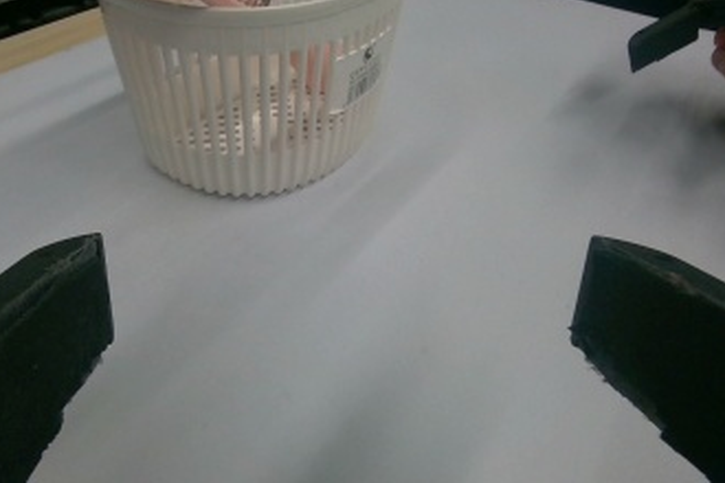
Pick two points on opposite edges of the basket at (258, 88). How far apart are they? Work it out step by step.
Actual size: about 12.9 cm
Edges: (126, 88), (386, 67)
Apparent size = sqrt((386 - 126)^2 + (88 - 67)^2) = 261 px
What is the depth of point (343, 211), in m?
0.25
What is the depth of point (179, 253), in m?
0.22
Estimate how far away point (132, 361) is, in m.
0.19
